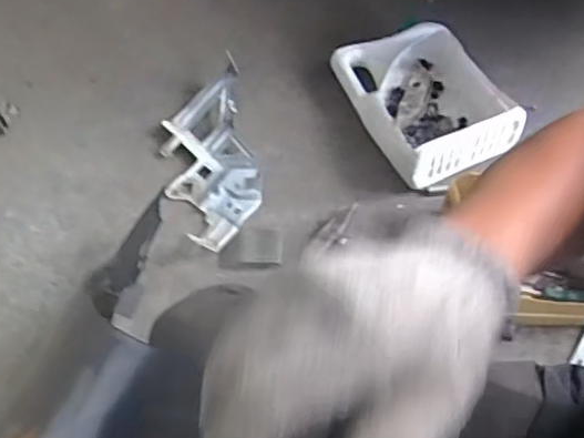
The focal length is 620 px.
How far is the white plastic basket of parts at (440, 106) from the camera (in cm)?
105.0
